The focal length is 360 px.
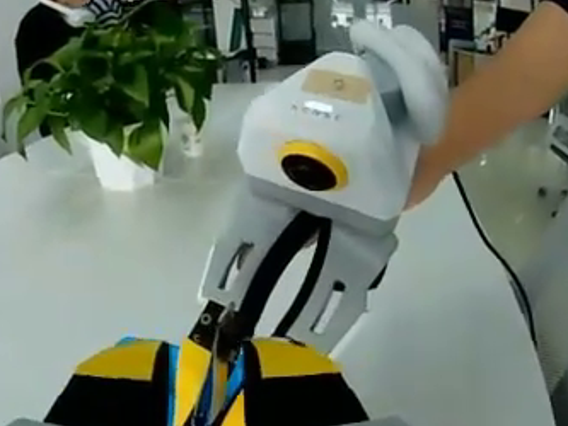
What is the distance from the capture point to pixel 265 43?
216.51 inches

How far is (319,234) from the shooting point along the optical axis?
0.581ft

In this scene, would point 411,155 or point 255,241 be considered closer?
point 411,155

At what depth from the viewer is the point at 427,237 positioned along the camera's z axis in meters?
0.475

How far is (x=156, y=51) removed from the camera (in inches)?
19.73

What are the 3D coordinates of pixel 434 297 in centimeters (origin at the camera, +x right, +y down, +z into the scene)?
(17.1, 9.5, 37.3)

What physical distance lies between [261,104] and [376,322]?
284 millimetres

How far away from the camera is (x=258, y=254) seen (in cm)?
17.2

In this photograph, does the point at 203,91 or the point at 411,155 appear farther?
the point at 203,91

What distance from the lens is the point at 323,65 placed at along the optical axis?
0.131m

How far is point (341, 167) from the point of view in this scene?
0.416 ft

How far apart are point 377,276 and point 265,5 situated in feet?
20.111

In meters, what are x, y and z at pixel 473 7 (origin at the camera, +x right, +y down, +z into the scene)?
(3.376, -3.187, 4.685)

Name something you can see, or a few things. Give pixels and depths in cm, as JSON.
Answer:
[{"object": "potted plant", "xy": [120, 94], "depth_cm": 47.8}]

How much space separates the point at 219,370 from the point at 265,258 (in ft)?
0.189

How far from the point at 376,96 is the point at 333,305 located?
0.295 ft

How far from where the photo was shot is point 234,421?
0.139 metres

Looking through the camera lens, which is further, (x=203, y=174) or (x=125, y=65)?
(x=203, y=174)
